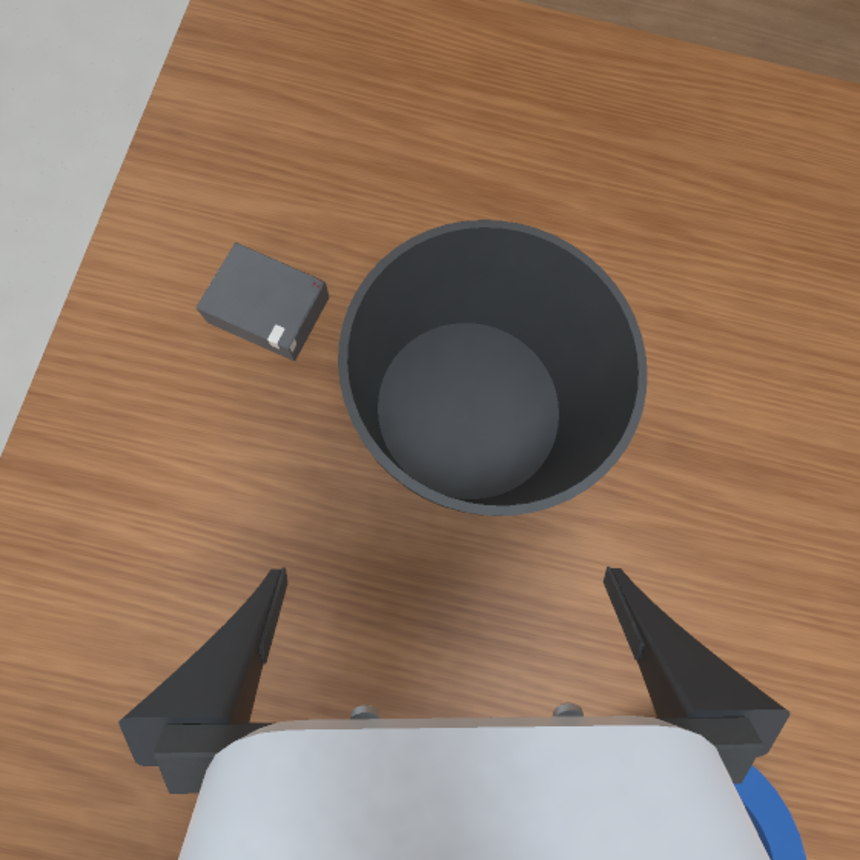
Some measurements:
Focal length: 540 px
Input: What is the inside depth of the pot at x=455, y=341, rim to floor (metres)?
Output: Around 0.07 m
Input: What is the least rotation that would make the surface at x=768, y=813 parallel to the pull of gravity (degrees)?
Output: Around 90 degrees
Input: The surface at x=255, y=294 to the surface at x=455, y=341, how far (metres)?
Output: Around 0.10 m
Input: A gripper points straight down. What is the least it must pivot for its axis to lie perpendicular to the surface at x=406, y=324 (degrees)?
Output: Around 81 degrees
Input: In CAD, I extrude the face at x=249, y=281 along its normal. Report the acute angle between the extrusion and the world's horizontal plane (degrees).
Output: Around 90 degrees
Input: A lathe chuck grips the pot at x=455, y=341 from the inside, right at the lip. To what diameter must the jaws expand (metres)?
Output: Around 0.11 m
